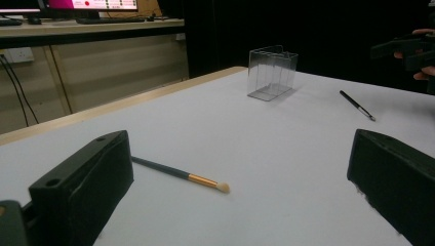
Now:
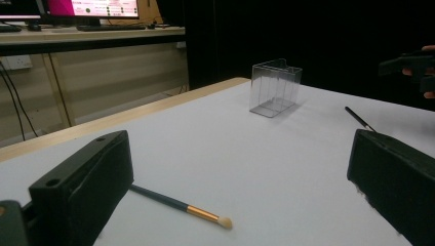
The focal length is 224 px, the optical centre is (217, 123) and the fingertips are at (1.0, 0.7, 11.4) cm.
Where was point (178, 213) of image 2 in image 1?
[179, 181]
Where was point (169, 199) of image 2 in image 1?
[171, 169]
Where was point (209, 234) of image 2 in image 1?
[209, 197]
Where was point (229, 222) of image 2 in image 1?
[226, 187]
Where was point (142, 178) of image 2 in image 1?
[144, 154]
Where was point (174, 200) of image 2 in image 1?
[176, 169]
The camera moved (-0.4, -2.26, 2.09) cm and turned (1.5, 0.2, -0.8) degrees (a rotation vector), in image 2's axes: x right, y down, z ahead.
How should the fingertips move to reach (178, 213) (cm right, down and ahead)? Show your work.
Same point in image 1: (179, 181)
Lens distortion: small
Without the rotation = (179, 181) rotated by (-1.5, -0.2, 0.8) degrees = (177, 187)
Disparity in y = 187 − 213 = -26 px
Pixels from centre = 187 − 123 = 64 px
Depth = (focal length × move down − pixels from centre × move ahead) ÷ disparity = (224 × (-2.26) − 64 × 2.09) ÷ (-26) = (-506.24 − 133.76) ÷ (-26) = -640 ÷ (-26) = 24.6 cm
Right of the camera ≈ -4.4 cm
Down from the camera ≈ 10.0 cm
Offset = (right, down, depth) − fingertips = (-4.4, 10.0, 24.6) − (1.0, 0.7, 11.4) = (-5.4, 9.3, 13.2) cm
Would closing now pinch that exact spot? no
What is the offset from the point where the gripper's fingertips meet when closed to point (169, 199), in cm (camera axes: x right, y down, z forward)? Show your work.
Same point in image 1: (171, 169)
Lens distortion: small
Without the rotation = (171, 169) rotated by (-1.5, -0.2, 0.8) degrees = (169, 175)
Disparity in y = 175 − 199 = -24 px
Pixels from centre = 175 − 123 = 52 px
Depth = (focal length × move down − pixels from centre × move ahead) ÷ disparity = (224 × (-2.26) − 52 × 2.09) ÷ (-24) = (-506.24 − 108.68) ÷ (-24) = -614.92 ÷ (-24) = 25.6 cm
Right of the camera = (x − centre x) × depth ÷ focal length = (169 − 217) × 25.6 ÷ 224 = -5.5 cm
Down from the camera = (y − centre y) × depth ÷ focal length = (199 − 123) × 25.6 ÷ 224 = 8.7 cm
Offset = (right, down, depth) − fingertips = (-5.5, 8.7, 25.6) − (1.0, 0.7, 11.4) = (-6.5, 8.0, 14.2) cm
Would closing now pinch that exact spot? no
